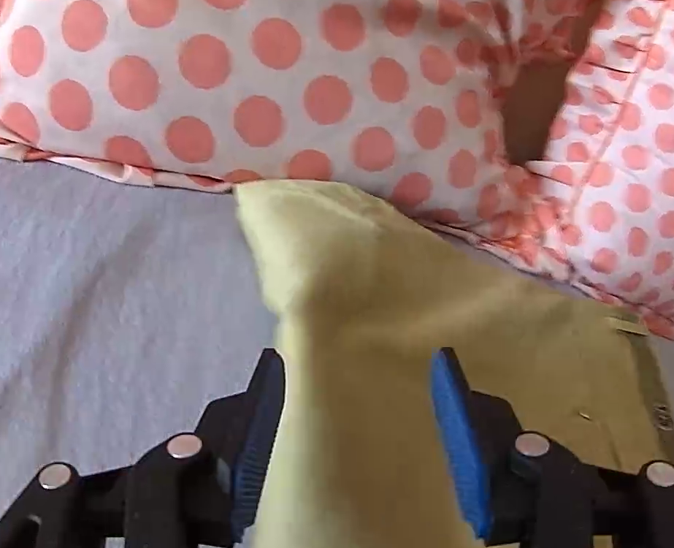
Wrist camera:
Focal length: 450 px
Prompt: Point (449, 63) and point (391, 542): distance (mm)?
Response: 271

Prompt: Estimate how far from the lens point (605, 134) is. Measure in mm.
Response: 352

Prompt: Give me the depth of point (168, 131). Measure in mm.
Response: 211

Prompt: How much distance separates the camera from point (391, 542) (mm)?
Response: 142

Prompt: Which has more distance from the camera: point (529, 142) or point (441, 277)?
Response: point (529, 142)

